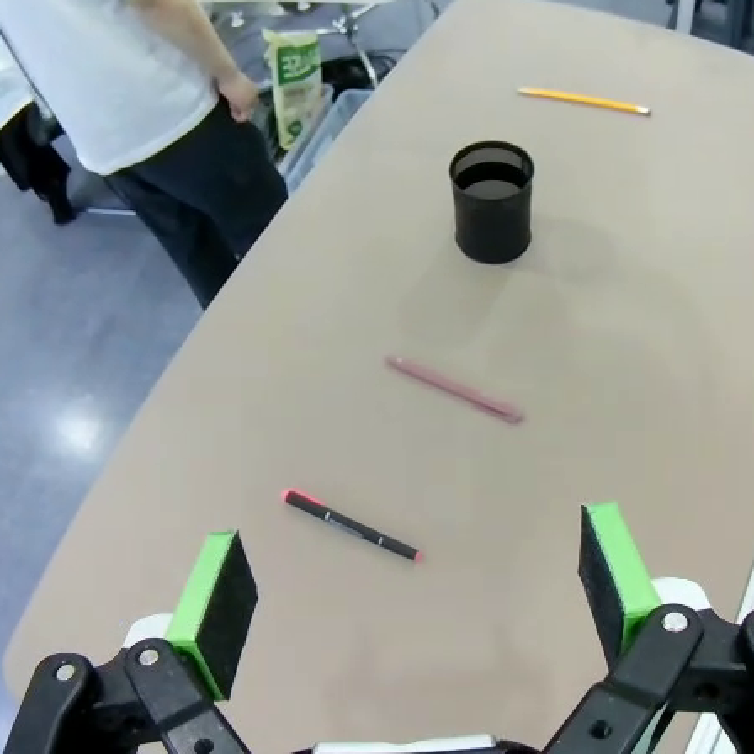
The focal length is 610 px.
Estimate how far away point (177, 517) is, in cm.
54.4
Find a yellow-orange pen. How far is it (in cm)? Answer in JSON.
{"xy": [527, 90], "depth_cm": 76.1}
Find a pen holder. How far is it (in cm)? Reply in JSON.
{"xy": [490, 172], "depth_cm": 60.7}
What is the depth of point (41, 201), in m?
2.284
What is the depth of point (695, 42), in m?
0.789
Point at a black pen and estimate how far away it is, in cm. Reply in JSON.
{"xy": [292, 497], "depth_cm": 53.0}
